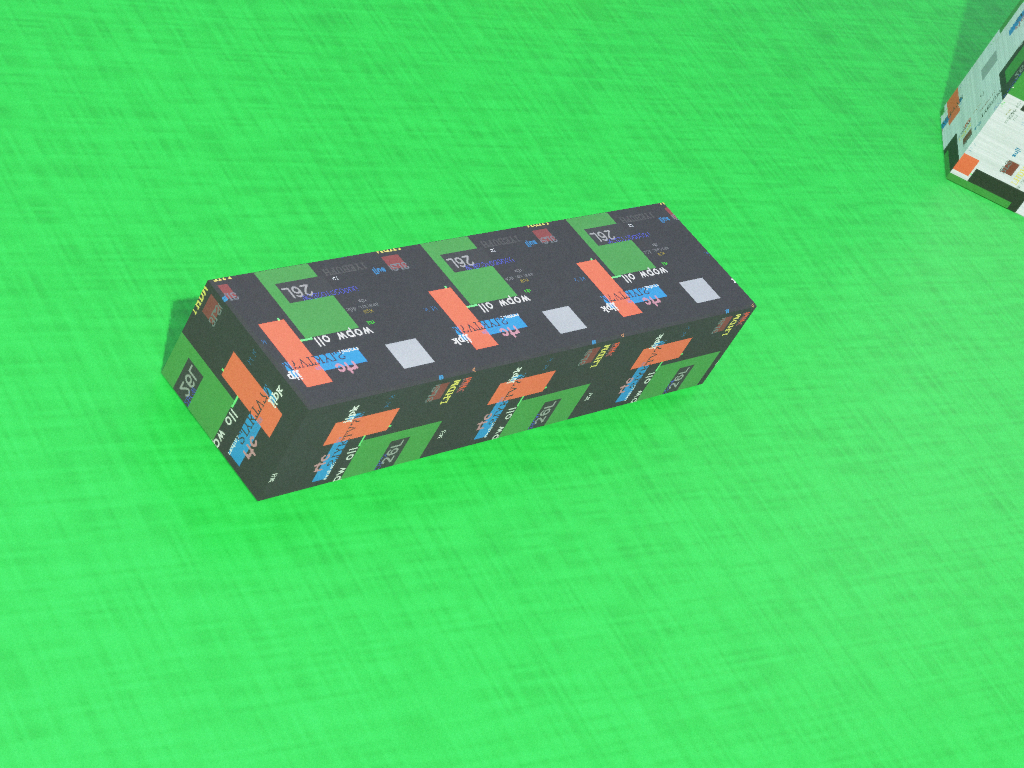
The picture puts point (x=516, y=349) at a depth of 65 centimeters.
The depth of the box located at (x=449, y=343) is 63 centimeters.
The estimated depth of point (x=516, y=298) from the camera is 66 centimeters.
